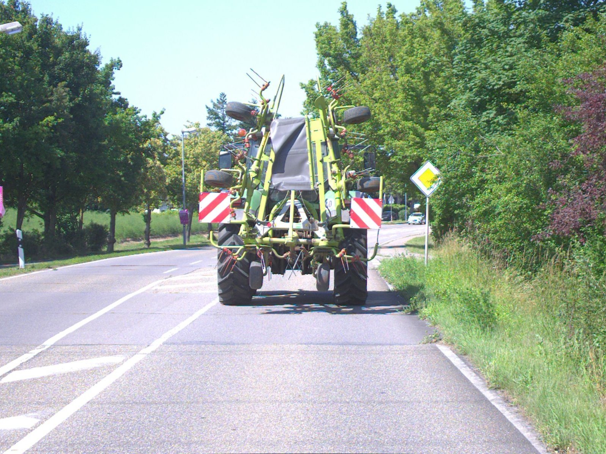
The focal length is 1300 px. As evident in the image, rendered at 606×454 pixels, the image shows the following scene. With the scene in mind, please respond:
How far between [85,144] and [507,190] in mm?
36985

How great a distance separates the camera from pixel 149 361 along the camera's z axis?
12.7m

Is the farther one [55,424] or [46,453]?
[55,424]

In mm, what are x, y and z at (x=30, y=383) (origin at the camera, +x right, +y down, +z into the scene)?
(-2339, 1332, 11129)

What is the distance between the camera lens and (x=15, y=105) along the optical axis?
52185 mm

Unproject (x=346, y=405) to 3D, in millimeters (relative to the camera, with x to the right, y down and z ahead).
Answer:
(329, 1356, 9903)

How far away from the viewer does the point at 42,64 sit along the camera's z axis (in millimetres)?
52560

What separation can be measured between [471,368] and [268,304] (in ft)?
27.9

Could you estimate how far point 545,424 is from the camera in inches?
345

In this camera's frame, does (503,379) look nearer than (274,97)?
Yes

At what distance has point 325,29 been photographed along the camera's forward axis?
67172 millimetres

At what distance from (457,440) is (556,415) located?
737 mm

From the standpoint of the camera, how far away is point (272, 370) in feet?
39.1

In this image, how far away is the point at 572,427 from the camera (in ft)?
26.7

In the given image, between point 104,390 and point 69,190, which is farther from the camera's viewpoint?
point 69,190

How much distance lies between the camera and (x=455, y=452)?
8000 millimetres

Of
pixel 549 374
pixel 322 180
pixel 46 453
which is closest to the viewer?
pixel 46 453

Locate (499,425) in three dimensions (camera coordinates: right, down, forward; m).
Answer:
(1.35, 1.35, 8.91)

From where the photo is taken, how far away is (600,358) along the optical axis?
10.4 m

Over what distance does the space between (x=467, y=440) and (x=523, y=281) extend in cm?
1430

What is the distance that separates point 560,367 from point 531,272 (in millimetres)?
12822

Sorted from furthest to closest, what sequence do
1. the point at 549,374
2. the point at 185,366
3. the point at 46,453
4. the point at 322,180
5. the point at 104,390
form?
1. the point at 322,180
2. the point at 185,366
3. the point at 104,390
4. the point at 549,374
5. the point at 46,453

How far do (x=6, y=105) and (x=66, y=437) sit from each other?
43.8 meters
